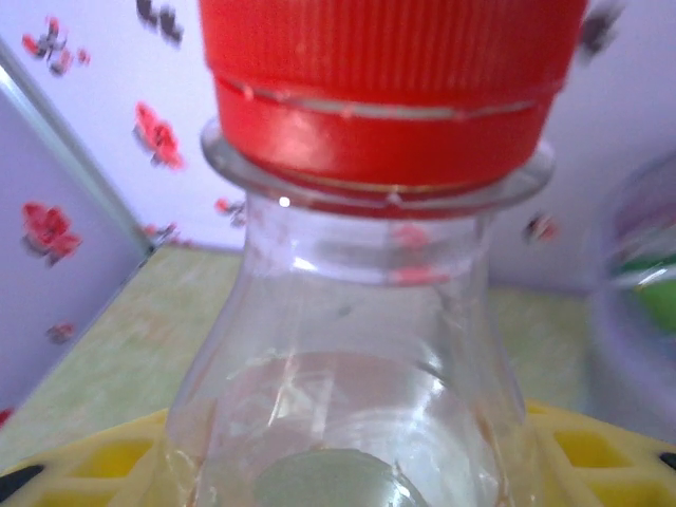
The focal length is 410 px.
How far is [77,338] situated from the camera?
784mm

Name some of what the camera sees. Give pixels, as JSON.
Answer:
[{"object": "clear plastic bottle", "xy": [349, 350]}]

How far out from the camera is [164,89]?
0.570 metres

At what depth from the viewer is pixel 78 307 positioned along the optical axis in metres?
0.781

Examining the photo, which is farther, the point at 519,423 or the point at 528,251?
the point at 528,251

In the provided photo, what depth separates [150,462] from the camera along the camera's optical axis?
65mm

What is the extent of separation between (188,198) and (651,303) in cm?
68.6

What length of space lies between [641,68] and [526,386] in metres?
0.345

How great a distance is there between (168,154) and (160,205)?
0.489 ft

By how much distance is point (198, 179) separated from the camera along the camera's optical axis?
2.240 feet

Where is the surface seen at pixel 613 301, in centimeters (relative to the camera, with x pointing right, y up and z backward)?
(15.3, -2.7, -22.9)

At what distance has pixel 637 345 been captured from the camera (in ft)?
0.704

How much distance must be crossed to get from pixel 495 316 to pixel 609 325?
1.077 ft

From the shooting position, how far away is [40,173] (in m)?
0.700

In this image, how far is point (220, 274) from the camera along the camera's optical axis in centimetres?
74.6

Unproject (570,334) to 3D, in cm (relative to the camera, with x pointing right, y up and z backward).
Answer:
(28.8, -10.0, -51.1)

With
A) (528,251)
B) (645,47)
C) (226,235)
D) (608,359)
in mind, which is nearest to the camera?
(608,359)

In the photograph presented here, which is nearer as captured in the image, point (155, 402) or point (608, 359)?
point (608, 359)
